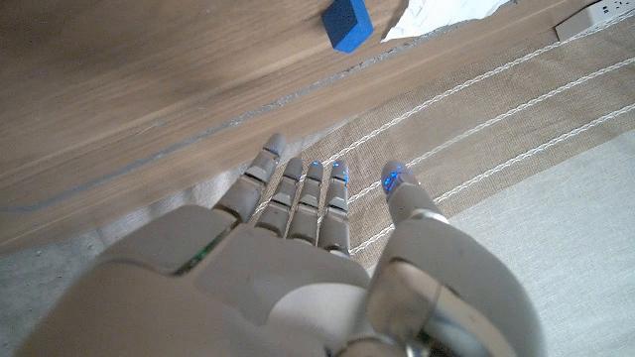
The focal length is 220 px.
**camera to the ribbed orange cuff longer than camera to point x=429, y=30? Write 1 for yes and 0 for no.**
Ribbed orange cuff not visible

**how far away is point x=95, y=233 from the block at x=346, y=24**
70.2 centimetres

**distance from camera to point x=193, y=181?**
49.5 centimetres

